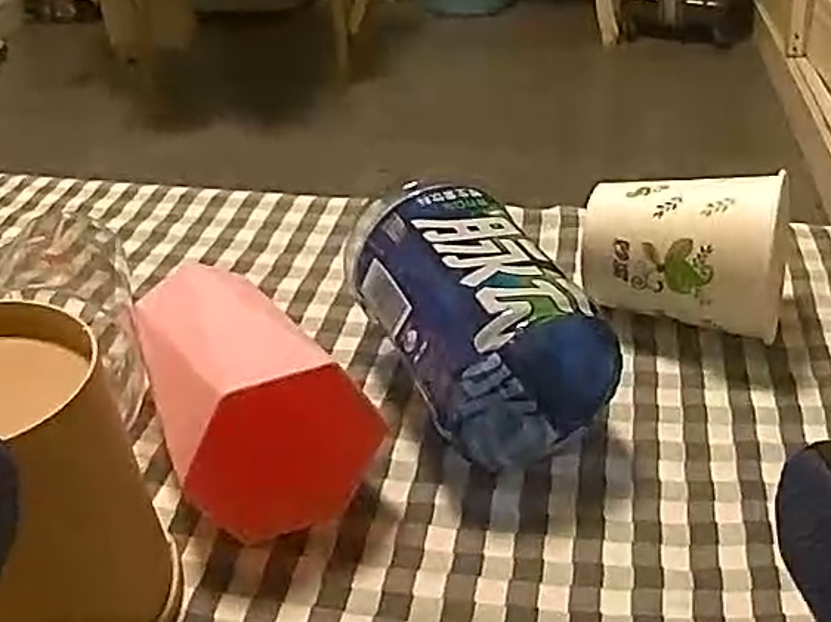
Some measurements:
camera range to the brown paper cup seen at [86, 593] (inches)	8.5
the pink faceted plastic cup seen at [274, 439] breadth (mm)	56
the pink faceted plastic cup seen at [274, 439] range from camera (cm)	26.3
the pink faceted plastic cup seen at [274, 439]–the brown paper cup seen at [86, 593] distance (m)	0.074
